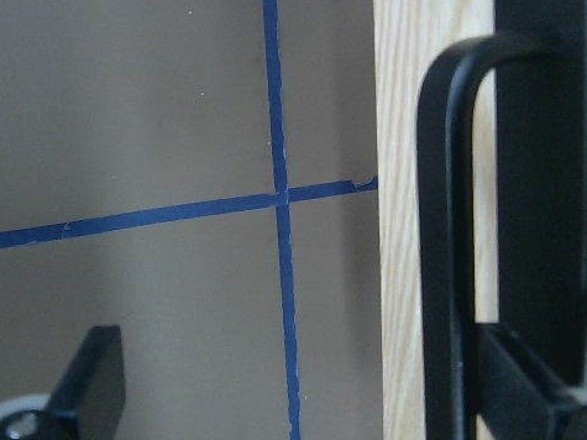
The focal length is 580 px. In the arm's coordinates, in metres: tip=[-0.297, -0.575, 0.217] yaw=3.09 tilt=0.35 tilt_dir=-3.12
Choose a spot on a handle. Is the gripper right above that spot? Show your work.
Handle: pixel (441, 277)
Spot straight below the gripper: (159, 204)
Offset right in the picture ≈ 0.027 m
Offset up in the picture ≈ 0.022 m (measured parallel to the ground, though from here the point appears below the landing spot)
Picture right, in the arm's axes = (cos(yaw), sin(yaw)) = (cos(3.09), sin(3.09)) = (-0.999, 0.052)
Picture up, in the arm's axes = (-sin(yaw), cos(yaw)) = (-0.052, -0.999)
Move = offset right · picture right + offset up · picture up = 0.027 · (-0.999, 0.052) + 0.022 · (-0.052, -0.999) = (-0.028, -0.021) m
New position = tip + move = (-0.297, -0.575) + (-0.028, -0.021) = (-0.325, -0.596) m
Length of the move = √((-0.028)² + (-0.021)²) = 0.035 m
Lined up (within 0.02 m)? 0.035 ≥ 0.02, so no
